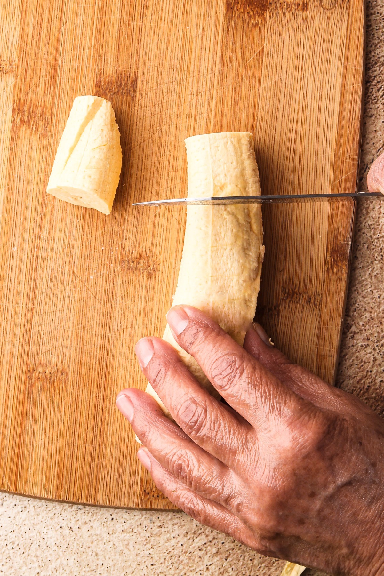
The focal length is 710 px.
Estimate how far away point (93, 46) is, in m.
0.415
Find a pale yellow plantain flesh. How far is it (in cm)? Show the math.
Pixel: (220, 240)
Endpoints: (211, 390), (229, 132)
Apparent size = √((229 - 211)² + (390 - 132)²) = 259 px
Real size ≈ 13.9 cm
Distance from the camera = focal length · real size / apparent size = 710 · 13.9 / 259 = 38.1 cm
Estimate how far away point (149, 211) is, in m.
0.413
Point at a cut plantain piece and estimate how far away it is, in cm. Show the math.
Pixel: (88, 156)
Endpoints: (83, 205), (94, 96)
Apparent size = √((94 - 83)² + (205 - 96)²) = 110 px
Real size ≈ 6.2 cm
Distance from the camera = focal length · real size / apparent size = 710 · 6.2 / 110 = 40.0 cm
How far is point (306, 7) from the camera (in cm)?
40.6
